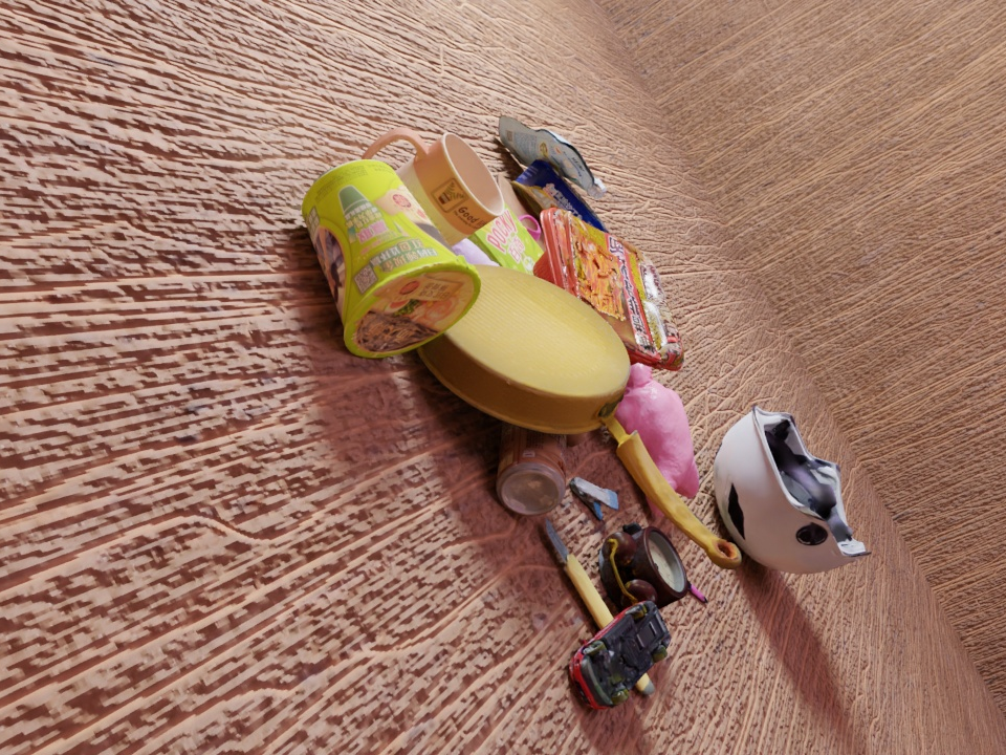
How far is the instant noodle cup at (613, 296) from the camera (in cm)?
103.2
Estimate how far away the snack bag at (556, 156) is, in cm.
125.8
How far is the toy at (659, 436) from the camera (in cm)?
113.9
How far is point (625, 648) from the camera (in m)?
0.777
